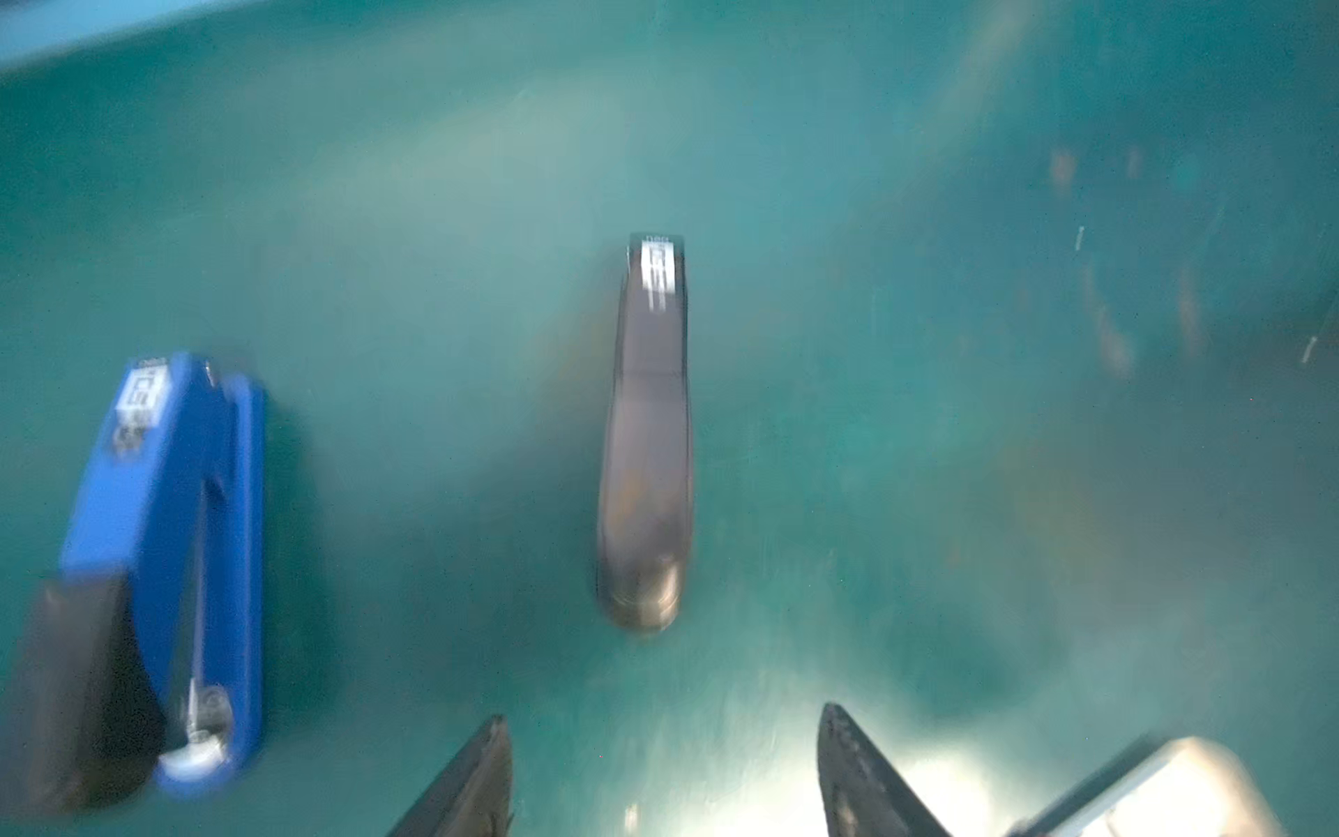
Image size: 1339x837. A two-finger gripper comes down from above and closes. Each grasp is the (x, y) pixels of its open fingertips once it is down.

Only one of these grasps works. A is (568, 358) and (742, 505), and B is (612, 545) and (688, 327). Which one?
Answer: A

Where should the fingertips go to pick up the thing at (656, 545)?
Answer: [[584, 408], [713, 412]]

